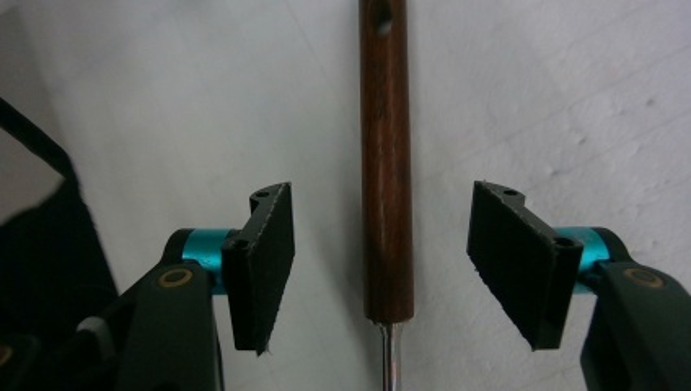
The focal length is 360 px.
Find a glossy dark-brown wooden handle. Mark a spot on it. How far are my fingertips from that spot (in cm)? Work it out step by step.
Where the fingertips would meet: pixel (373, 215), depth ≈ 11.2 cm
Glossy dark-brown wooden handle: pixel (387, 217), depth ≈ 12.1 cm
Forward = object depth - fingertip depth = 12.1 - 11.2 = 0.9 cm
Right of the fingertips ≈ 0.5 cm
Down from the fingertips ≈ 0.1 cm
Distance = √(forward² + right² + down²) = √(0.9² + 0.5² + 0.1²) = 1.0 cm
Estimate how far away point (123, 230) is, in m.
0.157
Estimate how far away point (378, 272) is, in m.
0.121
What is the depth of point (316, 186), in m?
0.141
